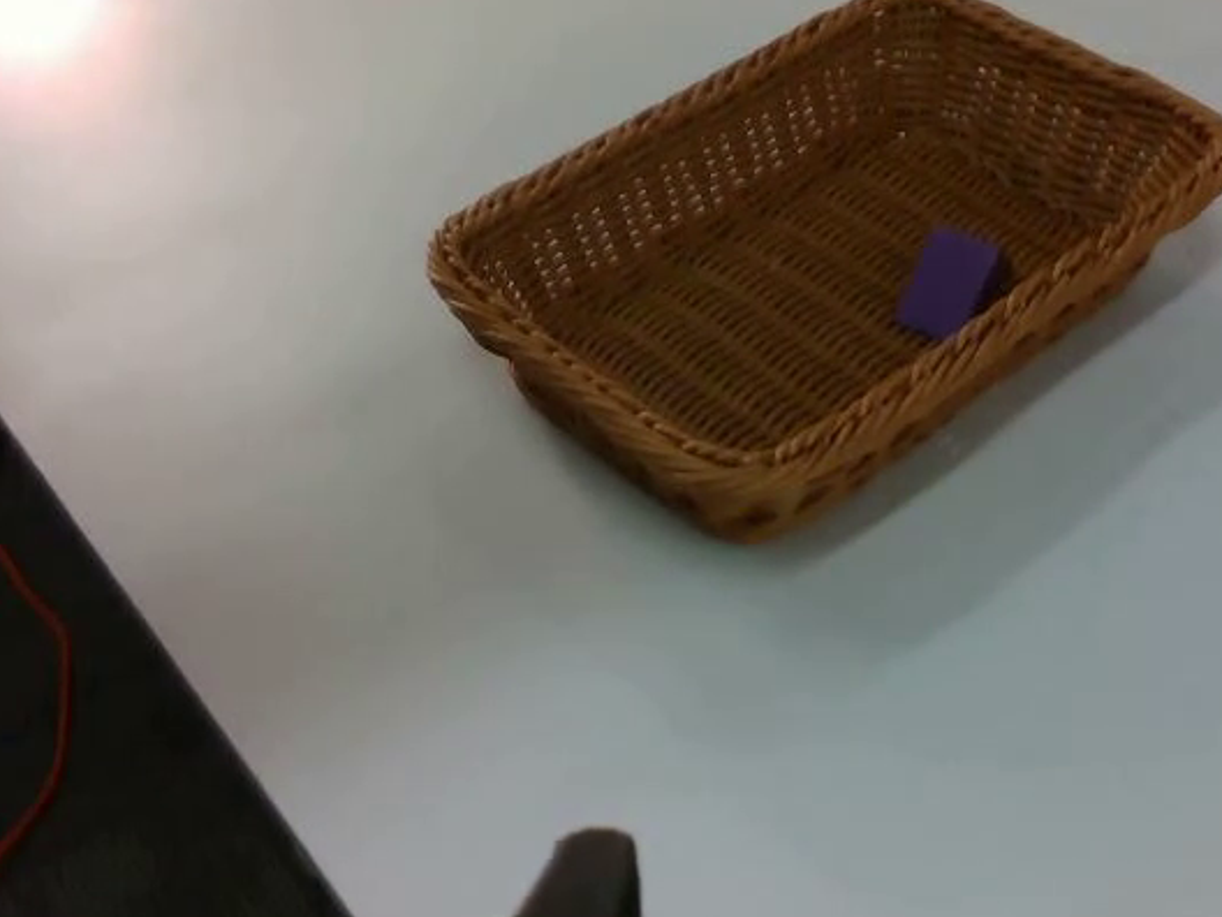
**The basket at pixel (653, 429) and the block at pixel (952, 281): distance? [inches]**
6.4 inches

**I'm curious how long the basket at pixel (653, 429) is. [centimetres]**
27.7 centimetres

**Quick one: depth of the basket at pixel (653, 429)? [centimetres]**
46.4 centimetres

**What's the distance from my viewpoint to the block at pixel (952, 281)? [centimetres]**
55.9 centimetres

